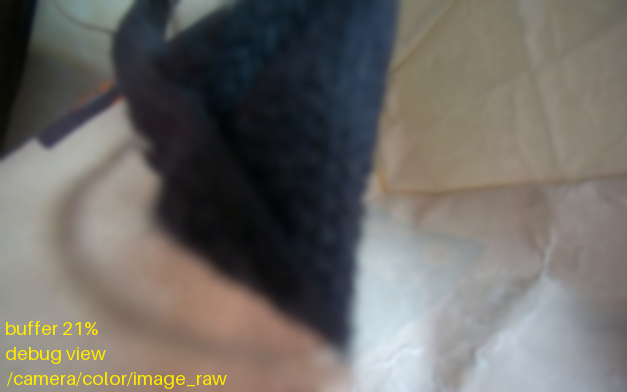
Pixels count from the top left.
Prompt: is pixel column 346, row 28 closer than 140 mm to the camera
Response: Yes

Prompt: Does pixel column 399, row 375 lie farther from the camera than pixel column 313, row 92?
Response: Yes

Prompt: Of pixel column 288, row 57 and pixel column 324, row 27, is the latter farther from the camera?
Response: No

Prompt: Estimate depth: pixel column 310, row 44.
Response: Pixel column 310, row 44 sits 74 mm from the camera.

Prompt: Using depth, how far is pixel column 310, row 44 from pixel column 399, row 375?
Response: Measured in 3D, the distance from pixel column 310, row 44 to pixel column 399, row 375 is 142 mm.

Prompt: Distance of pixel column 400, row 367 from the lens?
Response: As far as I can tell, pixel column 400, row 367 is 112 mm from the camera.

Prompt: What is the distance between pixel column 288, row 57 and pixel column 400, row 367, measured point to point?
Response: The distance of pixel column 288, row 57 from pixel column 400, row 367 is about 146 mm.

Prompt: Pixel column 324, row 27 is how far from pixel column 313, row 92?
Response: Going straight from pixel column 313, row 92 to pixel column 324, row 27 covers 19 mm.

